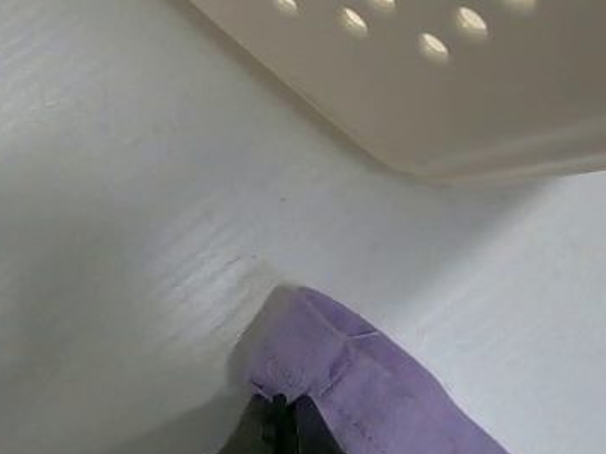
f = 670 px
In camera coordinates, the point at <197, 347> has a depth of 14.9 centimeters.
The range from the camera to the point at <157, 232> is 14.9 centimeters.
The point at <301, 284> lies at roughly 15.8 centimeters from the camera.
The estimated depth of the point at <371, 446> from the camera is 15.0 centimeters.
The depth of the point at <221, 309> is 15.2 centimeters.
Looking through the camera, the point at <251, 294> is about 15.5 centimeters away.
